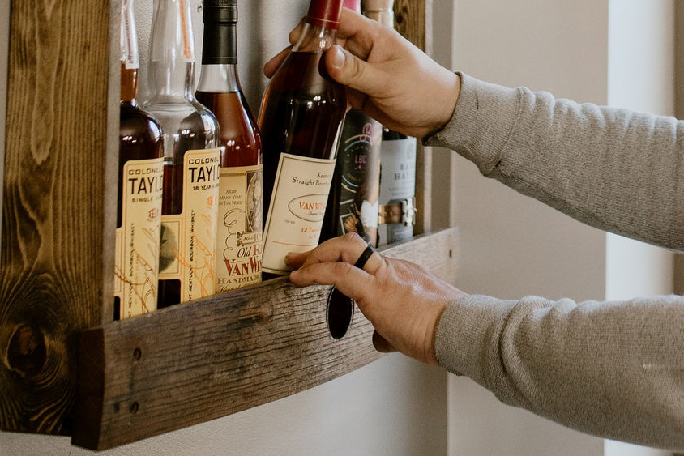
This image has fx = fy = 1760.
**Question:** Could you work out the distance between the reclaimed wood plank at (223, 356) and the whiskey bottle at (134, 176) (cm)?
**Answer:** The estimated distance from the whiskey bottle at (134, 176) to the reclaimed wood plank at (223, 356) is 19.4 cm.

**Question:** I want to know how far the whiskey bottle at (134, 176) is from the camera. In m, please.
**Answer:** Relative to the camera, the whiskey bottle at (134, 176) sits at a depth of 1.536 m.

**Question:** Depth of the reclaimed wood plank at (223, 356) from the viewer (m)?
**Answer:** The reclaimed wood plank at (223, 356) is at a depth of 1.597 m.

